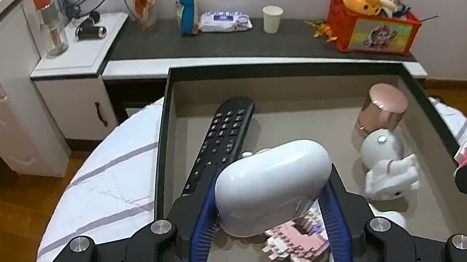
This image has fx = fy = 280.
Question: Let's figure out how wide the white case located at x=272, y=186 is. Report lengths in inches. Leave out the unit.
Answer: 2

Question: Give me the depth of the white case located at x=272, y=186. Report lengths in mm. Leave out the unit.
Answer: 94

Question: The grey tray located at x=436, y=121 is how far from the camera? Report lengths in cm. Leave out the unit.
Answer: 27

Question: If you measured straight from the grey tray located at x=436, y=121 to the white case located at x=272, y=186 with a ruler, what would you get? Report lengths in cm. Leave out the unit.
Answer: 25

